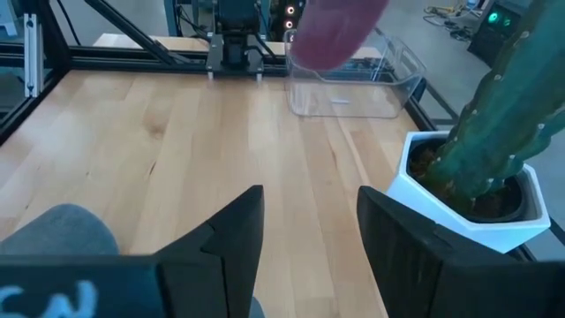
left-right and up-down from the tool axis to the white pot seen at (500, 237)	Right 7.0 inches; down 3.7 inches
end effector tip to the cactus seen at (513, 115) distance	8.1 inches
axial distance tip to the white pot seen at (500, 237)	4.4 inches
